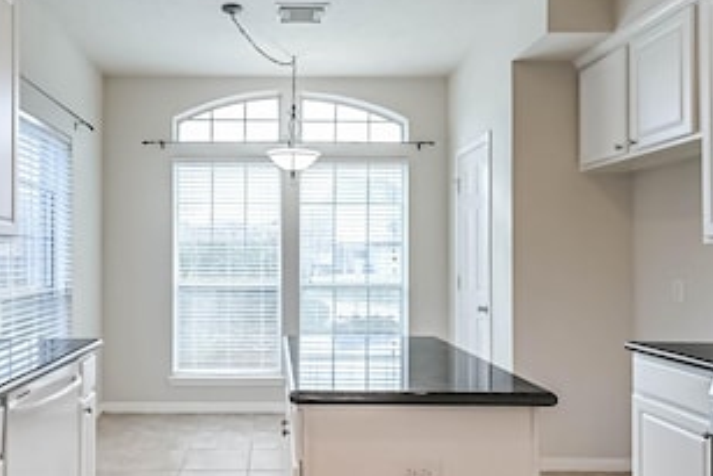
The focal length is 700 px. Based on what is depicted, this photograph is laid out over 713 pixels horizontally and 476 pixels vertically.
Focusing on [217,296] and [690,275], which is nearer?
[690,275]

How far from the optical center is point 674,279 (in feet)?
13.2

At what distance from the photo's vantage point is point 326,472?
1.88 m

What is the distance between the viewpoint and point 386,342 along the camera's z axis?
295 centimetres

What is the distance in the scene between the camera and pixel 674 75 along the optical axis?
335cm

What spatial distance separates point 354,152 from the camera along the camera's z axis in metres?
5.82

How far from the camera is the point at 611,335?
172 inches

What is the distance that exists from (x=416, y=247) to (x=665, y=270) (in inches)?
83.7

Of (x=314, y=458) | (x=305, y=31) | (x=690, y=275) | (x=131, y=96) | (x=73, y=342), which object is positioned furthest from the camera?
(x=131, y=96)

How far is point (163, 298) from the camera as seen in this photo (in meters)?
5.60

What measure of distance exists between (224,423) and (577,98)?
10.9 feet

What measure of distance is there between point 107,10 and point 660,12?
296 centimetres

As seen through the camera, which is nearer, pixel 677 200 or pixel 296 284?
pixel 677 200

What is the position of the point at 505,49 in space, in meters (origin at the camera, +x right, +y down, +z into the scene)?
(0.88, -1.14, 4.44)

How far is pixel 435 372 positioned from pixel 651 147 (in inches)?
76.8

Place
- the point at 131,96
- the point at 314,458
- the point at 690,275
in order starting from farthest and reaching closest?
the point at 131,96
the point at 690,275
the point at 314,458

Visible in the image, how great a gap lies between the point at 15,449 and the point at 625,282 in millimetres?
3527

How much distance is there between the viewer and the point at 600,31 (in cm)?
388

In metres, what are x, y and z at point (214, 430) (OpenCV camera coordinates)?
(-1.05, 1.41, 5.04)

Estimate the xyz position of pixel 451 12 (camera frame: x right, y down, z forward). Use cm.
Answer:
(56, -137, 442)

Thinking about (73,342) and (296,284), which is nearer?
(73,342)

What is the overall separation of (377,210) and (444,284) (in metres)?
0.81

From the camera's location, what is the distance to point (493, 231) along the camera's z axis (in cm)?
468
